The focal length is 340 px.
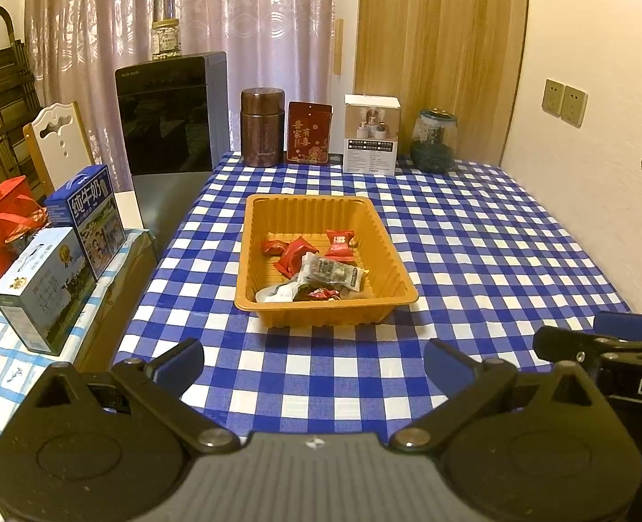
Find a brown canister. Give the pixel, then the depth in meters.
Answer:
(263, 127), 0.773 meters

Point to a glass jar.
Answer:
(434,140)

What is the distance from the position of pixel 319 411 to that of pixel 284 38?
5.431ft

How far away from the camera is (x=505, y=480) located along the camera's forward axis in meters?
0.043

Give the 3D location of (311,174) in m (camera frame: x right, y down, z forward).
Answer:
(-0.022, -0.212, 0.806)

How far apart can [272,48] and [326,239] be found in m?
1.355

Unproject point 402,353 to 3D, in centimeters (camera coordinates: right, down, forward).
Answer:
(10.0, 11.4, 39.5)

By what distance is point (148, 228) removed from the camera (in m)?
1.134

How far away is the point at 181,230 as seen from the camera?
580 mm

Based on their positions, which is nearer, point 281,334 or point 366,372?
point 366,372

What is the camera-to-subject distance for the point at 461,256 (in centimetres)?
56.5

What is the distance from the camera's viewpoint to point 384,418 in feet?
1.061

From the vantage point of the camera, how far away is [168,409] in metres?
0.067

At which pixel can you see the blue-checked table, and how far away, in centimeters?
(481, 253), 57.5 centimeters

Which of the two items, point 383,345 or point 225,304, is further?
point 225,304

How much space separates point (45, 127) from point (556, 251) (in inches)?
68.33

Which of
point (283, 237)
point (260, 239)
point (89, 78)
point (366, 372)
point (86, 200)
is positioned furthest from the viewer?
point (89, 78)

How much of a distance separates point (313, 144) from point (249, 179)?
0.188 metres

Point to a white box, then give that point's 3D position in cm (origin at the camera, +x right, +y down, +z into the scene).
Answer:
(371,134), at (12.2, -30.5, 76.4)

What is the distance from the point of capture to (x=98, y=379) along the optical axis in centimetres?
7.6

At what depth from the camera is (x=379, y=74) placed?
79.7 cm

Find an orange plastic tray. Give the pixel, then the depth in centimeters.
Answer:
(251,226), 49.0 centimeters

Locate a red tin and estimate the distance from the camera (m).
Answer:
[309,131], 0.797 m
